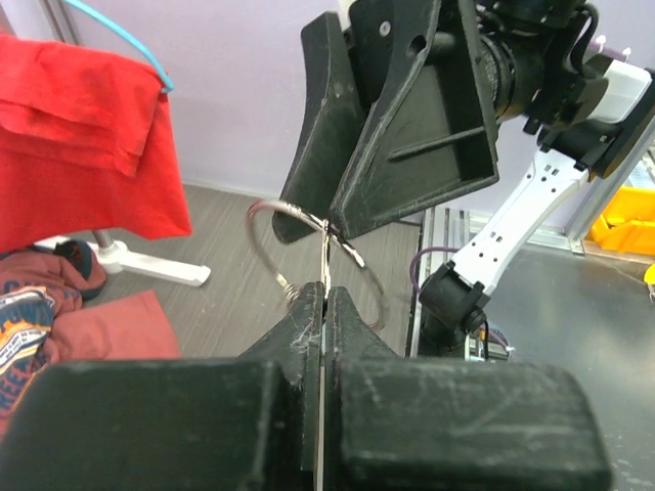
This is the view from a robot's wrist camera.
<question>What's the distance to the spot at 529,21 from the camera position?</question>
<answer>approximately 0.220 m</answer>
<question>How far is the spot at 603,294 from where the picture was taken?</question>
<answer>approximately 0.701 m</answer>
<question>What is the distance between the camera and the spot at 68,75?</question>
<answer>approximately 0.438 m</answer>
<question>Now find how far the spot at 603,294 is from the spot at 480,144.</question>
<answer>approximately 0.687 m</answer>
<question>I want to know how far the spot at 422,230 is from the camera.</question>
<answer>approximately 0.806 m</answer>
